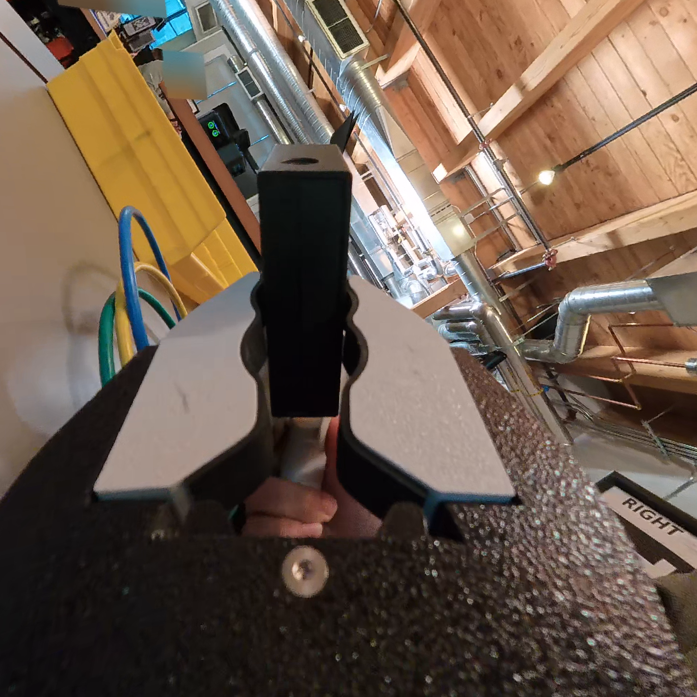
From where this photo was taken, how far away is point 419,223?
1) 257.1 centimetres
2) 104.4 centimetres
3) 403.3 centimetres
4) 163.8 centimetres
3)
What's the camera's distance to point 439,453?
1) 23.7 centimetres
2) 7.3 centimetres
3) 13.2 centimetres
2)
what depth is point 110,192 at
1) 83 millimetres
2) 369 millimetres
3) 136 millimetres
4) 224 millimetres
2)
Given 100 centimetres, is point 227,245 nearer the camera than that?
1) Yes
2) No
1)
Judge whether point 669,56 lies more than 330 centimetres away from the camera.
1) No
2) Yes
1)
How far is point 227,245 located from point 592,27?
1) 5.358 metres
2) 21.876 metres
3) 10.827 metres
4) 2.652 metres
4)
